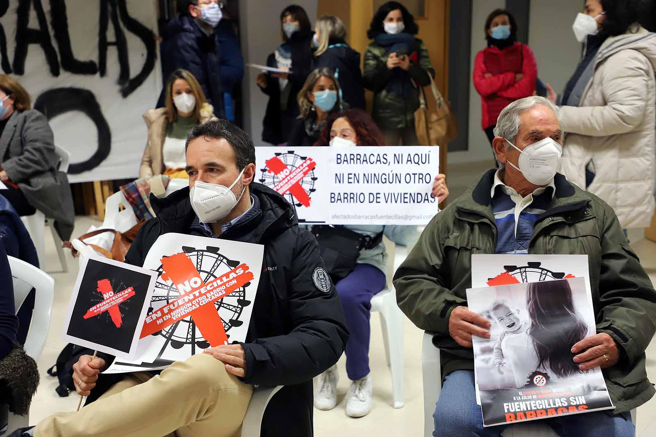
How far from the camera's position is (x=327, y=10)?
249 inches

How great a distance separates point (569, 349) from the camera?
6.23 ft

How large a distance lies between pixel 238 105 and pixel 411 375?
15.8ft

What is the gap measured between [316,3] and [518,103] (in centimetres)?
518

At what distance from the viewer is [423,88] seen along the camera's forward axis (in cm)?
561

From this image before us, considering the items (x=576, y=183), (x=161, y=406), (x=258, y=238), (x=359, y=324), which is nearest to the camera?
(x=161, y=406)

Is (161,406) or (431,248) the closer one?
(161,406)

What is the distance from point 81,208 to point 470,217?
582 centimetres

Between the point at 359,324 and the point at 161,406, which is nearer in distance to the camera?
the point at 161,406

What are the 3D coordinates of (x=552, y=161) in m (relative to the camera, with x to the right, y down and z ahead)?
(0.70, -0.18, 2.13)

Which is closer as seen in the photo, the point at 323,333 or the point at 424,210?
the point at 323,333

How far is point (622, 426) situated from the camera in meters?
1.82

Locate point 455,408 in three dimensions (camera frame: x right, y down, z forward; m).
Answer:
(0.36, 0.53, 1.92)

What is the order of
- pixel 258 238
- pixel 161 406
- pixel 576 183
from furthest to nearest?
pixel 576 183 → pixel 258 238 → pixel 161 406

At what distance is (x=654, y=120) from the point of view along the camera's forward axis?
12.4ft

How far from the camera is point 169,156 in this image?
426cm

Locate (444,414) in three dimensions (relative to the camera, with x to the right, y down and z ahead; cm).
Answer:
(33, 55, 193)

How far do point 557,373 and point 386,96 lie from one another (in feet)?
12.3

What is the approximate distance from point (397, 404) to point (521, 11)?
7.06m

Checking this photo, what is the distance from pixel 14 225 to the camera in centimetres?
283

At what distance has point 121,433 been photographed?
1.69 meters

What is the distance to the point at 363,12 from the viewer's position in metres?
5.61

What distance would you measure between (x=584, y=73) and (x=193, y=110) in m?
2.33
